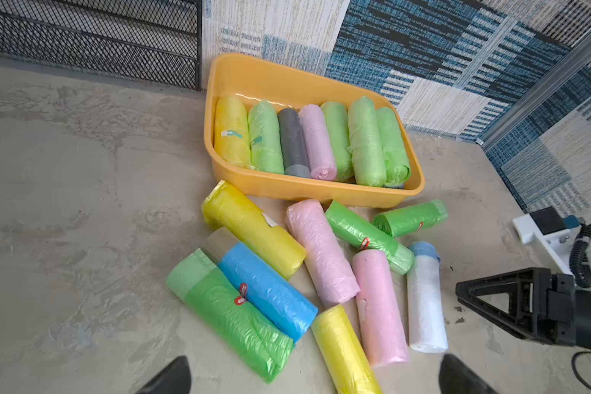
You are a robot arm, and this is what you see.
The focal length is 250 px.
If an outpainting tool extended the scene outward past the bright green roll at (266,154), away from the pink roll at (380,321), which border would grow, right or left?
left
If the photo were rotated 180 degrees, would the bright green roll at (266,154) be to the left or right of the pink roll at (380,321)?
right
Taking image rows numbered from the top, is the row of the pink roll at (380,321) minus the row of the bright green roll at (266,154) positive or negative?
positive
